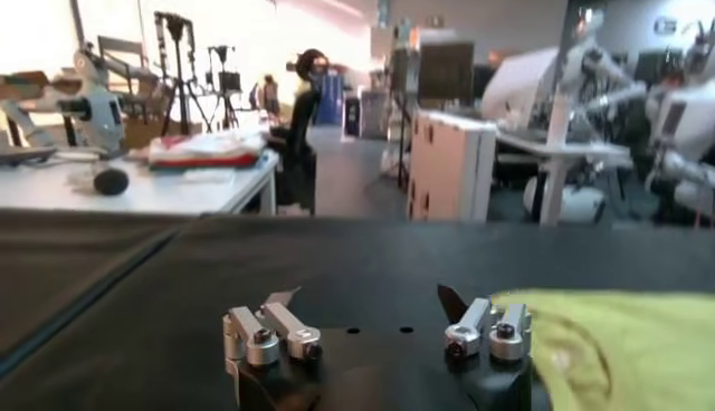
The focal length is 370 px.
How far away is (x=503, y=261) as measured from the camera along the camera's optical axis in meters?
0.532

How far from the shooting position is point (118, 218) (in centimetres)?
64.6

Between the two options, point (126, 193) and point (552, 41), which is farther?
point (552, 41)

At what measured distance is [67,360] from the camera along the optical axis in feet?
1.078

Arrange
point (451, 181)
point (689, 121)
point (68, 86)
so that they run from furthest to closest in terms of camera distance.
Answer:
point (68, 86) → point (689, 121) → point (451, 181)

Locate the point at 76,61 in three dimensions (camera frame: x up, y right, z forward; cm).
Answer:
(90.5, -175.9, 227.2)

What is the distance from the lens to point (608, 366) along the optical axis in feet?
1.014

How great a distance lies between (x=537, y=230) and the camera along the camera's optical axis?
0.642m

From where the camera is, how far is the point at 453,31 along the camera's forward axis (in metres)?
6.721

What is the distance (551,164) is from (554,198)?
15.0 centimetres

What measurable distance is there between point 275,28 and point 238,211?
6230 millimetres

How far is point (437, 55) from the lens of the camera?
215.7 cm

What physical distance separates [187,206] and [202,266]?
27.9 cm

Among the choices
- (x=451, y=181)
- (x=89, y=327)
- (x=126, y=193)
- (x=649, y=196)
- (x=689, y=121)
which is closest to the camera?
(x=89, y=327)

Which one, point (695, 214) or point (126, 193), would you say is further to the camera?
point (695, 214)

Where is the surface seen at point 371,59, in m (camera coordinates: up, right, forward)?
(2.662, 0.243, 6.637)

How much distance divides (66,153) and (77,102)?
1450 millimetres

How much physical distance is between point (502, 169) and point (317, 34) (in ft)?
13.850

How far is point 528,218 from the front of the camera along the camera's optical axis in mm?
2907

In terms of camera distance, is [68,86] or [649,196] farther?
[649,196]

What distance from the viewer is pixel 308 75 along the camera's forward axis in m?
1.839

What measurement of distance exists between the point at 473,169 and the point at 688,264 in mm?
761

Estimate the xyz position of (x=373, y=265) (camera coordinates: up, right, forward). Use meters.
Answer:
(-0.081, 0.022, 0.514)
